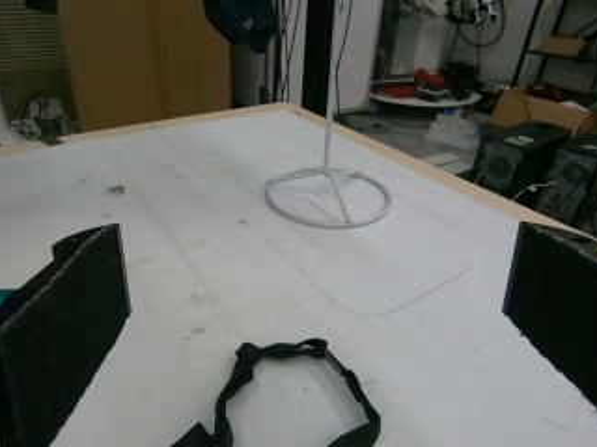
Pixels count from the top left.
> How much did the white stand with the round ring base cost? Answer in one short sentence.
I can't tell its price from this photo.
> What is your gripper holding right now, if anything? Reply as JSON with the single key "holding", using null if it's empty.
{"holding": null}
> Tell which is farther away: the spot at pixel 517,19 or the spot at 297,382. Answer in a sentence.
Checking the spot at pixel 517,19 against the spot at 297,382, the farther from the camera turns out to be the spot at pixel 517,19.
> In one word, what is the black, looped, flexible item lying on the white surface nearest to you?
Strap
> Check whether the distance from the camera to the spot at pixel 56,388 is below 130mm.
yes
